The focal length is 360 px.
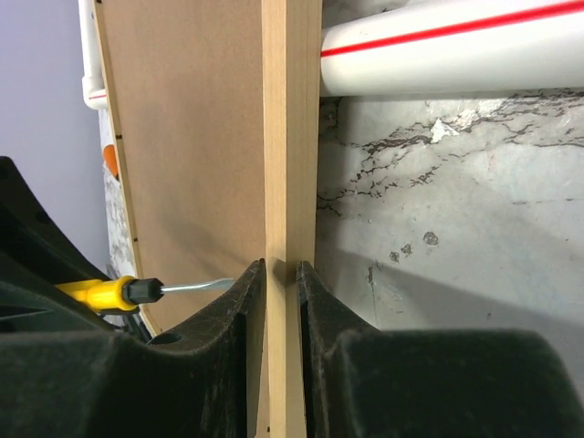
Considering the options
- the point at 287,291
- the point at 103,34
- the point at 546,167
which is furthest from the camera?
the point at 103,34

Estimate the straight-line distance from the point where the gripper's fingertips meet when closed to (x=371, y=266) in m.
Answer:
0.039

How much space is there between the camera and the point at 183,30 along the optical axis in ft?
0.698

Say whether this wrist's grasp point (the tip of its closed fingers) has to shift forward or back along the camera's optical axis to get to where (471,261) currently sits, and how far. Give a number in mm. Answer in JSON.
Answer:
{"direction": "back", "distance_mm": 31}

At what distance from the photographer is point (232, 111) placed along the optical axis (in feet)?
0.597

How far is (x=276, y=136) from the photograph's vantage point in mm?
134

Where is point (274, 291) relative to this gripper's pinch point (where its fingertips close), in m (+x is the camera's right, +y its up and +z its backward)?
(-0.003, -0.010, -0.005)

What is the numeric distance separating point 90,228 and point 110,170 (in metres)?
0.323

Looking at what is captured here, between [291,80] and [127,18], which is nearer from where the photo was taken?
[291,80]

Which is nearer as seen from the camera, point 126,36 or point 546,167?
point 546,167

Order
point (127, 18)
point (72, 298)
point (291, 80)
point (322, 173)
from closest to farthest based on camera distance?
point (291, 80) → point (322, 173) → point (72, 298) → point (127, 18)

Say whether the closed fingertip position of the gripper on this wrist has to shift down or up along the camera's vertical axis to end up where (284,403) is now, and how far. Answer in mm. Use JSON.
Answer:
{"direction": "down", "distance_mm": 68}

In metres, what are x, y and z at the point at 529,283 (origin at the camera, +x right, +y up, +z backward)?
(0.069, -0.018, -0.104)

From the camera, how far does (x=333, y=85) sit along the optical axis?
0.130 m

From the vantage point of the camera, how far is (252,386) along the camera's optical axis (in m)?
0.093

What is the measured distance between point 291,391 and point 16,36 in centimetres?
78.3

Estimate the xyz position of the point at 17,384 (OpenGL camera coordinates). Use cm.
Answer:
(-2.5, -1.5, -3.2)

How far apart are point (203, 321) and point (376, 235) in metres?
0.087

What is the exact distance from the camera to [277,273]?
0.491ft

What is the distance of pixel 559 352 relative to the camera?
0.100 m

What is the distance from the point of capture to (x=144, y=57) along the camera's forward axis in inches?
10.92

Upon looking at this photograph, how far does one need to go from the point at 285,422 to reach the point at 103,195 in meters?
0.732

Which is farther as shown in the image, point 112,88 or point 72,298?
point 112,88

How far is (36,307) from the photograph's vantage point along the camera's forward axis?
19.7 cm

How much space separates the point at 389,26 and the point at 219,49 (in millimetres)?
108

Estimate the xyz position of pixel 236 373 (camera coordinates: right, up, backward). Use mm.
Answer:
(-11, -30, -70)

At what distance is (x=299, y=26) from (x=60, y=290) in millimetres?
185
